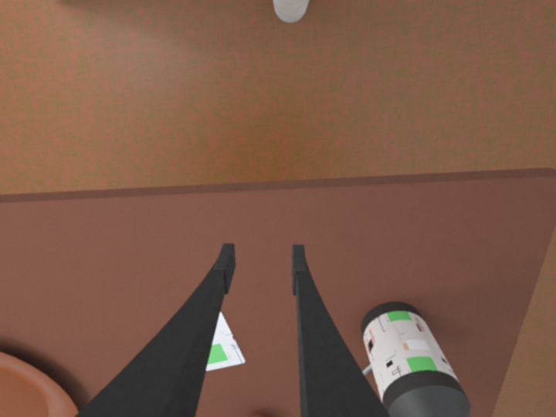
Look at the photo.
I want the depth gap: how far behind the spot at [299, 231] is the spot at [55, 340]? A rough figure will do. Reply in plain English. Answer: Seen from the camera, the spot at [55, 340] lies further off than the spot at [299, 231] by about 7 cm.
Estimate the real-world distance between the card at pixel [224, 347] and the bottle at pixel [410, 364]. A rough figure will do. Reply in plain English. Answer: The card at pixel [224, 347] and the bottle at pixel [410, 364] sit about 21 cm from each other.
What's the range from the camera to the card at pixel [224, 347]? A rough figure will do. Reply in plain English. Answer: The camera is separated from the card at pixel [224, 347] by 36 cm.
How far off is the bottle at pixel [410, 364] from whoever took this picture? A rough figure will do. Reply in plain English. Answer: In camera coordinates, the bottle at pixel [410, 364] has a depth of 26 cm.
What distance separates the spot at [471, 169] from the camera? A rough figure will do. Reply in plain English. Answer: From the lens, the spot at [471, 169] is about 101 cm away.
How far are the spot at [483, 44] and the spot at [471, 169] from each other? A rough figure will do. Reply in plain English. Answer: Measured point to point, the spot at [483, 44] and the spot at [471, 169] are 37 cm apart.
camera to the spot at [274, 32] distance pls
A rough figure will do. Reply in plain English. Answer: Looking through the camera, the spot at [274, 32] is about 87 cm away.
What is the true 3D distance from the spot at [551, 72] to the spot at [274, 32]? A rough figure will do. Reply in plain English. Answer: Straight-line distance, the spot at [551, 72] to the spot at [274, 32]: 81 cm.
